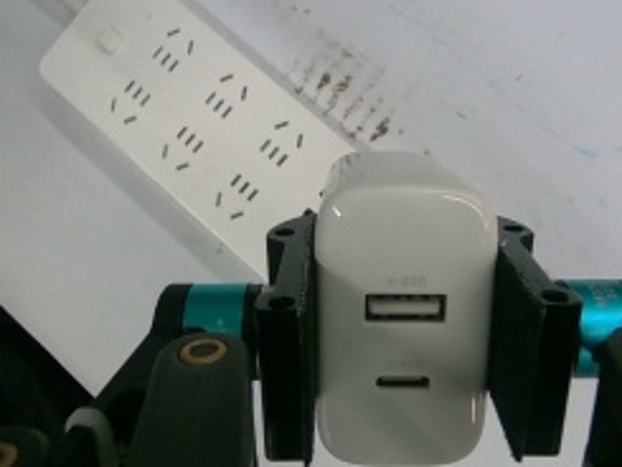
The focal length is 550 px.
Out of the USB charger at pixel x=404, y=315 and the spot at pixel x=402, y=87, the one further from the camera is the spot at pixel x=402, y=87.
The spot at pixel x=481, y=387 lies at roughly 99mm from the camera.
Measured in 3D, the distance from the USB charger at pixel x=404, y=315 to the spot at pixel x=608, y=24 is 294mm.
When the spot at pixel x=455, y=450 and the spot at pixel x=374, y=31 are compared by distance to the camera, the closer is the spot at pixel x=455, y=450.
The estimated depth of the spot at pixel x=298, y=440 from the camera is 84mm.
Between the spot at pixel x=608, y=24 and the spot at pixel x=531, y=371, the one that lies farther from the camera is the spot at pixel x=608, y=24.
